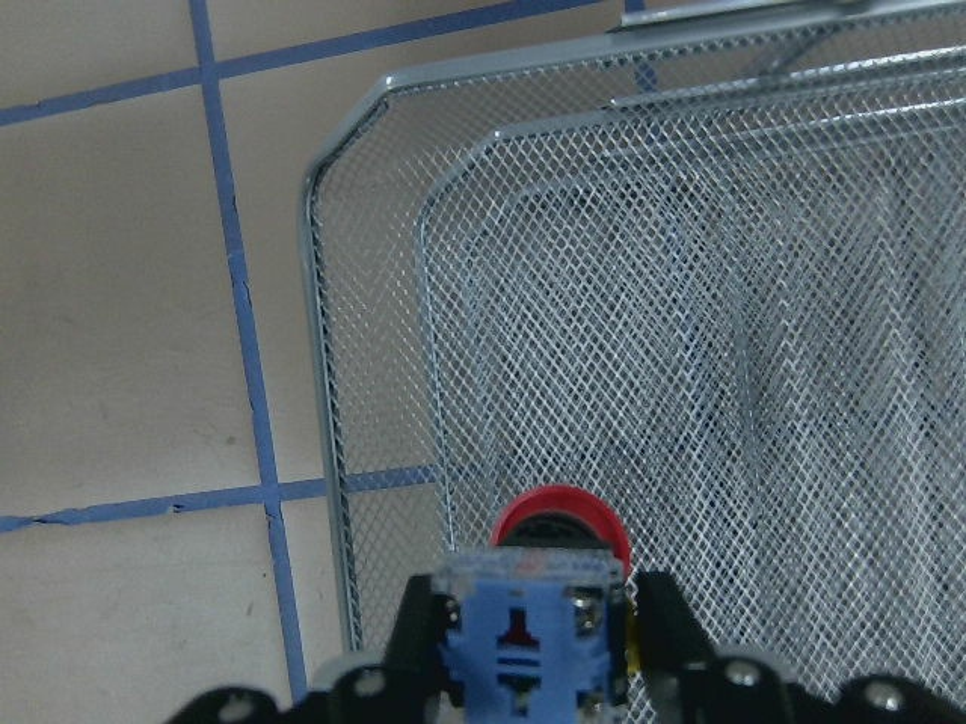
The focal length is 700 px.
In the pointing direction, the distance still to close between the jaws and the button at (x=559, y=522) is 31 millimetres.
